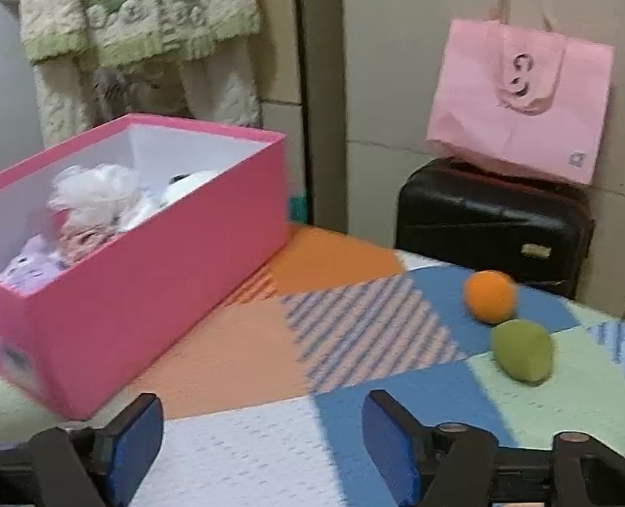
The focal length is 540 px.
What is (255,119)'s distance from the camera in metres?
1.453

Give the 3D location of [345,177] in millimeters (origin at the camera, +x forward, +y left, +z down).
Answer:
(1424, -87, -196)

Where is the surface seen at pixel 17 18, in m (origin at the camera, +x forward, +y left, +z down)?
(1.410, 0.885, -0.742)

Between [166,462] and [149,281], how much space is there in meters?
0.125

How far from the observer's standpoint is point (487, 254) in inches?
37.45

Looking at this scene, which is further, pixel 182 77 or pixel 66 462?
pixel 182 77

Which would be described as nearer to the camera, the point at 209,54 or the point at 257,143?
the point at 257,143

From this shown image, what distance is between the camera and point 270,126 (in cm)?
147.8

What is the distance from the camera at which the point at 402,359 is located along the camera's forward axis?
1.293 feet

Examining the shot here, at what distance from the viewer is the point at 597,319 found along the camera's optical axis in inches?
17.11

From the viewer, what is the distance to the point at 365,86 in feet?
3.823

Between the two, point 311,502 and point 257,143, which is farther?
point 257,143

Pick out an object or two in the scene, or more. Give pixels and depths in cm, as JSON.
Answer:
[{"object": "black suitcase", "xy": [492, 227], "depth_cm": 92.8}]

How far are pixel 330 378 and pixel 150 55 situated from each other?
925 mm

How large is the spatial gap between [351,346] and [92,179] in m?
0.274

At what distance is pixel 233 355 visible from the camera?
402 mm

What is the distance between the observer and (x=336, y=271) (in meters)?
0.500

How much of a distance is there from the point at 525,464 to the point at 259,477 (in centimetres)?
25.2
